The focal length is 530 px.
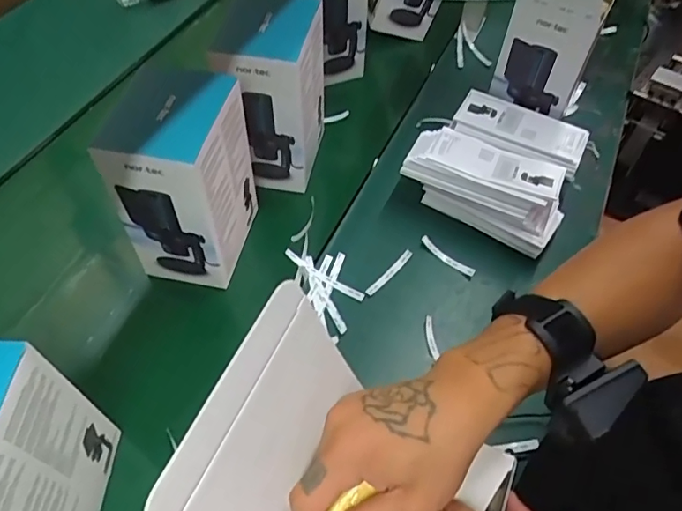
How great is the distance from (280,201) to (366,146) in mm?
413

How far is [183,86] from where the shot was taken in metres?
0.589

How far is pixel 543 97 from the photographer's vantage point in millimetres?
791

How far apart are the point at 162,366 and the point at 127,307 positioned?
0.314 ft

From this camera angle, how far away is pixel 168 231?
0.632 meters

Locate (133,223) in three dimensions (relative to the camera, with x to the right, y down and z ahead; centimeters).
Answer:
(-24.8, -3.9, 63.4)

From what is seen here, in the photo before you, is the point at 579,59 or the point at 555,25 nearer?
the point at 555,25

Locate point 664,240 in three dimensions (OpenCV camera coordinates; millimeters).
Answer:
(209, -10, 342)

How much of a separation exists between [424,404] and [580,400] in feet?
0.311

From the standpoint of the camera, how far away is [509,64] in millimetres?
821

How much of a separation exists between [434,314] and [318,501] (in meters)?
0.441

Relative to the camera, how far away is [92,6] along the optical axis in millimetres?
1074

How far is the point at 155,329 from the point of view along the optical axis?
725 mm

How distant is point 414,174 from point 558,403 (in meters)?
0.474

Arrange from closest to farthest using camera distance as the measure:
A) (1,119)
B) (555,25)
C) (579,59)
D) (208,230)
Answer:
(208,230), (555,25), (579,59), (1,119)

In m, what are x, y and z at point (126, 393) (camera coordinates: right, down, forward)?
(-0.289, 0.186, 0.714)

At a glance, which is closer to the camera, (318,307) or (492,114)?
(318,307)

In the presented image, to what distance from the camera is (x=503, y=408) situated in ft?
1.008

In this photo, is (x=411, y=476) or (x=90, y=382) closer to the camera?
(x=411, y=476)

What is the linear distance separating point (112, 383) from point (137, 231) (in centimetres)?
21.8

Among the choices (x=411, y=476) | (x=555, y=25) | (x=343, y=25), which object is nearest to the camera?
(x=411, y=476)

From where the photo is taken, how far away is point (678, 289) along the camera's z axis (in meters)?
0.342

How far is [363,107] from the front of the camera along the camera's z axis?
1.144 m
